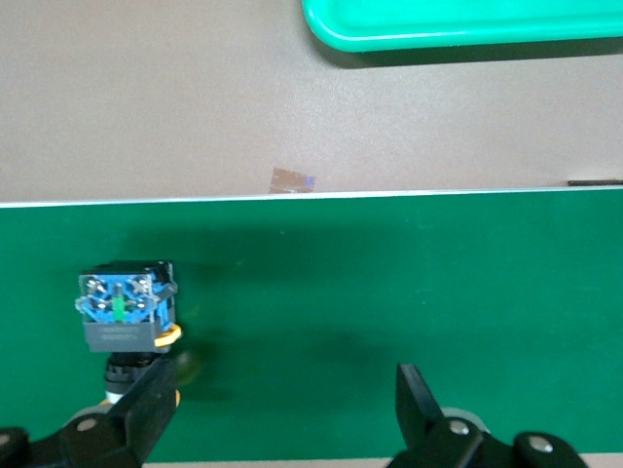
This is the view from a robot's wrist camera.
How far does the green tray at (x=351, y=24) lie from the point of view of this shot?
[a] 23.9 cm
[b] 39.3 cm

a

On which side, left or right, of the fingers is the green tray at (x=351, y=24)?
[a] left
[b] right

b

